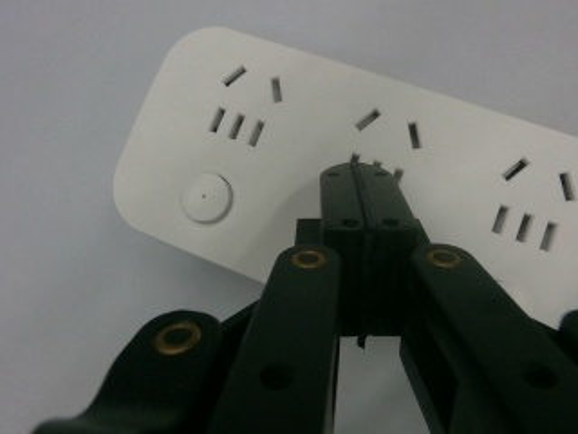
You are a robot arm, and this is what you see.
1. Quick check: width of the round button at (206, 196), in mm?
About 14 millimetres
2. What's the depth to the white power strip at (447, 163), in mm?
About 108 millimetres
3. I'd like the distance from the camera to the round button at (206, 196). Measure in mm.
About 112 millimetres
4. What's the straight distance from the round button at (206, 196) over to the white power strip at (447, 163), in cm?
About 7 centimetres
